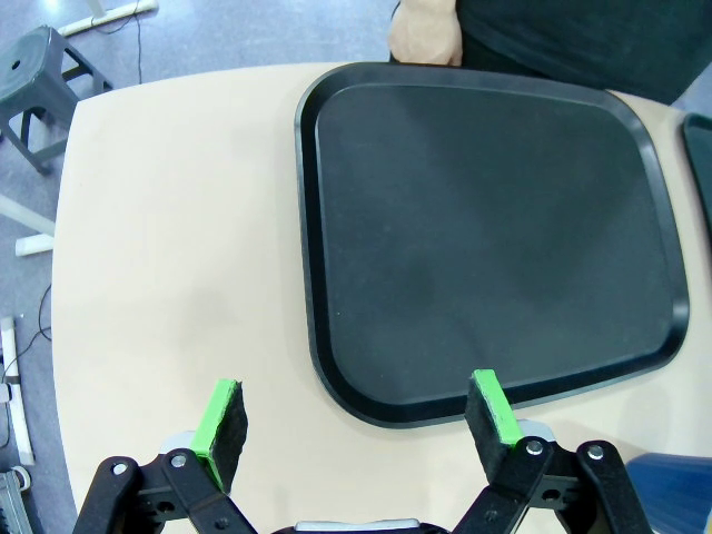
The surface at (655, 108) and the surface at (335, 160): which of them is farther from the lens?
(A) the surface at (655, 108) (B) the surface at (335, 160)
=> (A) the surface at (655, 108)
Find the distance between the surface at (47, 307) and the camera.
(A) 103 cm (B) 22 cm (C) 47 cm (D) 10 cm
=> (A) 103 cm
From the camera, how far is the surface at (317, 47)?
(A) 125 cm (B) 86 cm
=> (A) 125 cm
